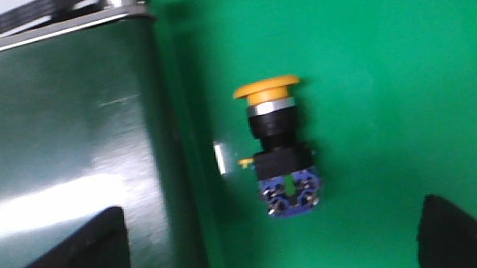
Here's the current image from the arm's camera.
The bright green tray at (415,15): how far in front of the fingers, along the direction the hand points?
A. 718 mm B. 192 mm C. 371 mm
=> B
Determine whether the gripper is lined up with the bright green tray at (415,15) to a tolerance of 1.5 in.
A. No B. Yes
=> A
